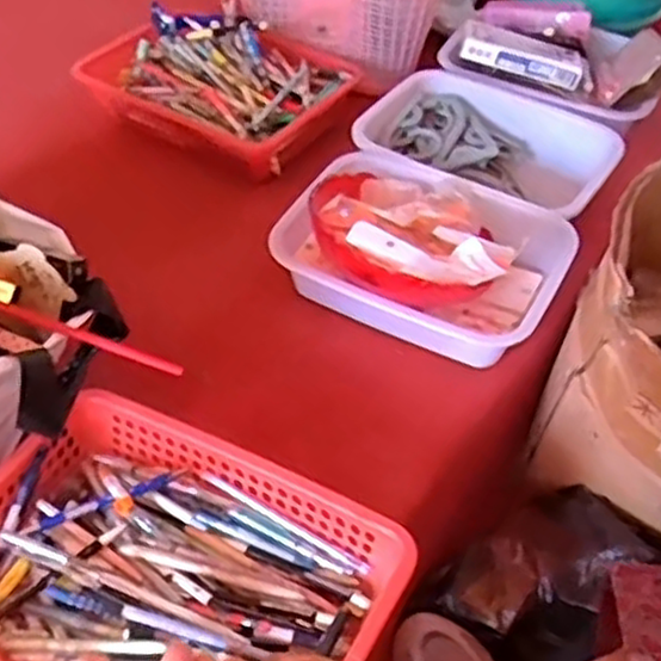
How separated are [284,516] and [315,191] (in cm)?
36.4

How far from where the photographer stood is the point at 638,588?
1.103 ft

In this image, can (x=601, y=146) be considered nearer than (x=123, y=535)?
No

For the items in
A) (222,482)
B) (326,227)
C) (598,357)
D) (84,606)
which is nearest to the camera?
(84,606)

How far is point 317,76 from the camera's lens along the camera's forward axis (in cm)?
111.0

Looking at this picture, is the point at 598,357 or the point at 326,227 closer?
the point at 598,357

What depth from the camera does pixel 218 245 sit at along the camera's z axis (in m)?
1.046

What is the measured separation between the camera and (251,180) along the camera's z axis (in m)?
1.037

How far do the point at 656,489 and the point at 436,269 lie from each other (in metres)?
0.282

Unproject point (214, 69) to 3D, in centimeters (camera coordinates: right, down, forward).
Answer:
(-15.1, -33.6, 111.0)

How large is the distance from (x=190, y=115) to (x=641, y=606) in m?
0.855

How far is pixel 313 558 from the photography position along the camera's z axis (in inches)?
25.82

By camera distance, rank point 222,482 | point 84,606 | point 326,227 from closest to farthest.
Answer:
point 84,606, point 222,482, point 326,227

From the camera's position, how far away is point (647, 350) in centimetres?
66.7

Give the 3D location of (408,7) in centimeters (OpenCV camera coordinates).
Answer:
(9.9, -40.7, 108.6)

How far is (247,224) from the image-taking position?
3.423ft

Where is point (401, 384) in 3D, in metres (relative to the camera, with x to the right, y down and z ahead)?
(0.089, 0.069, 1.039)

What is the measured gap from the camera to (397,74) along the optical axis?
46.22 inches

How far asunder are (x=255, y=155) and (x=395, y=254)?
1.034 feet

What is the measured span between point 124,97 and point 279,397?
42.2 centimetres

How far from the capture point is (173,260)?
3.475ft

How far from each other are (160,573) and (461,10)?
3.192ft
